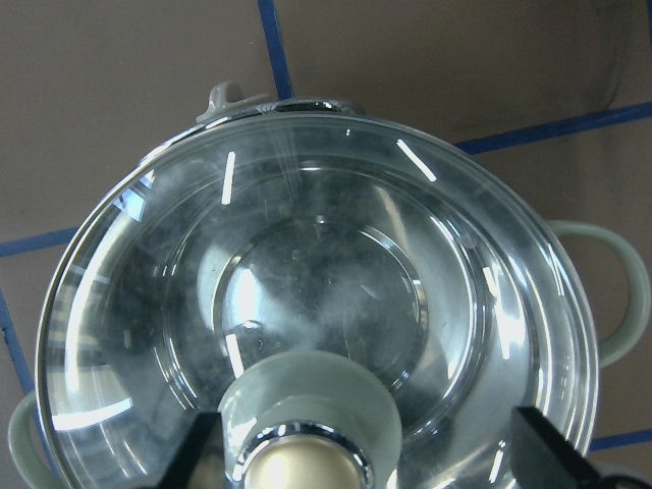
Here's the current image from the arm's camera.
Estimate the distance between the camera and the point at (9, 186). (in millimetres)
330

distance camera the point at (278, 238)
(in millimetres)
273

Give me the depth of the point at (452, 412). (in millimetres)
274

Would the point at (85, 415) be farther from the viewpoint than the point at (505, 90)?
no

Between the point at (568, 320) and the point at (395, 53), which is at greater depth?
point at (395, 53)

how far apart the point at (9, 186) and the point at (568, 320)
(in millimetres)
360

